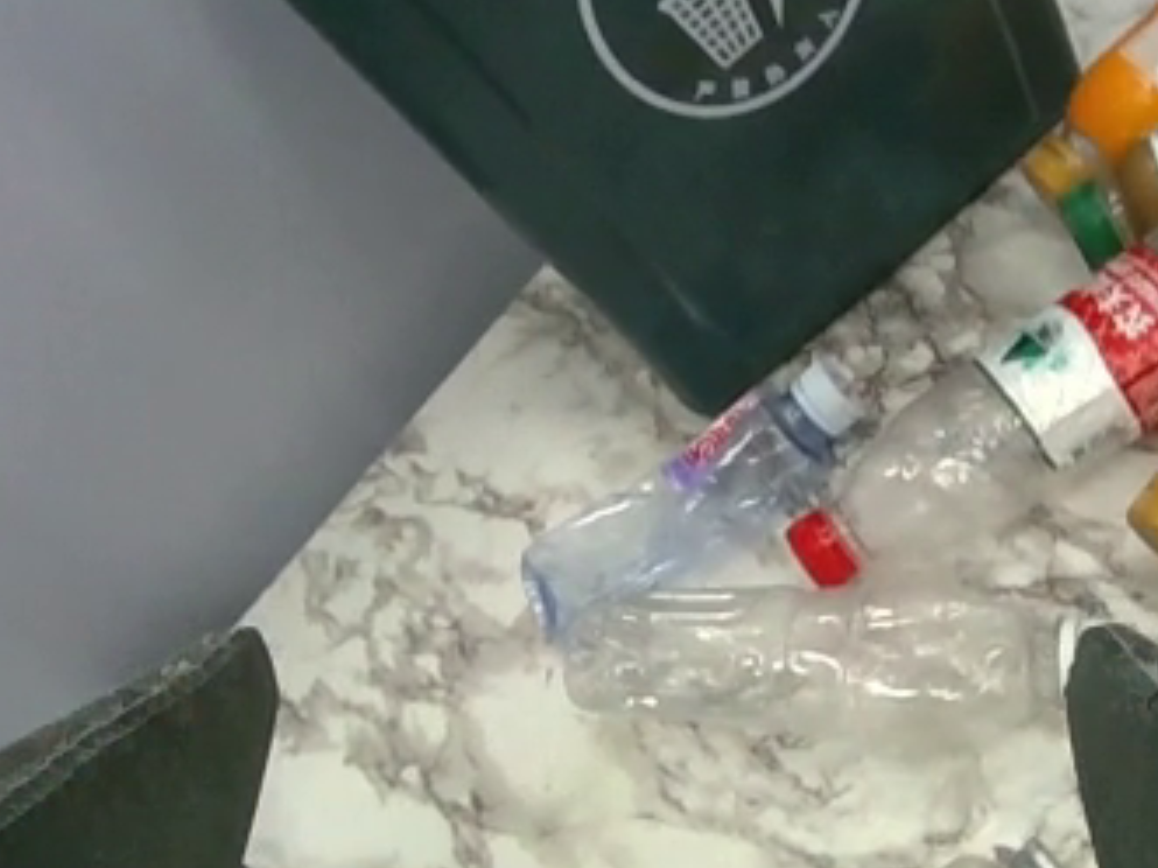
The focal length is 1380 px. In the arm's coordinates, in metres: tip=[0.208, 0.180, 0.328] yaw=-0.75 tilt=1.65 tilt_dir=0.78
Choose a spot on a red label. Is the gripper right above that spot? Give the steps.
Red label: pixel (1145, 313)
Going straight down, the gripper lands: below the picture
Gap right in the picture ≈ 0.042 m
Gap up in the picture ≈ 0.314 m
Picture right, in the arm's axes = (cos(yaw), sin(yaw)) = (cos(-0.75), sin(-0.75)) = (0.732, -0.682)
Picture up, in the arm's axes = (-sin(yaw), cos(yaw)) = (0.682, 0.732)
Move = gap right × picture right + gap up × picture up = 0.042 × (0.732, -0.682) + 0.314 × (0.682, 0.732) = (0.245, 0.201) m
New position = tip + move = (0.208, 0.180) + (0.245, 0.201) = (0.453, 0.381) m
Length of the move = √(0.245² + 0.201²) = 0.317 m
Lined up (within 0.02 m)? 0.317 ≥ 0.02, so no
